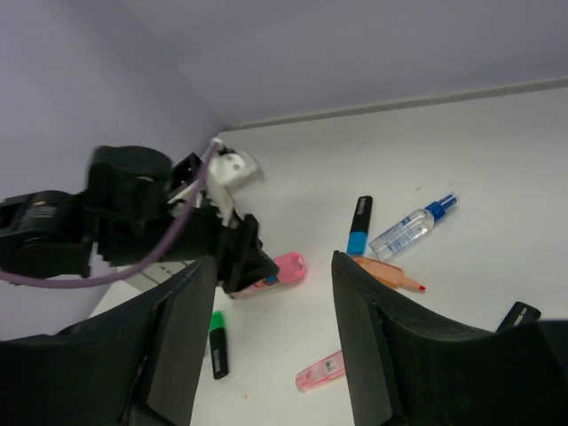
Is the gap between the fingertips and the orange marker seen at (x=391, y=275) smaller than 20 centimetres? No
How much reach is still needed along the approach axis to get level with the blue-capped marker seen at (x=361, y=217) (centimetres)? 25.4 centimetres
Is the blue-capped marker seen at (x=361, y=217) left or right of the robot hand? Right
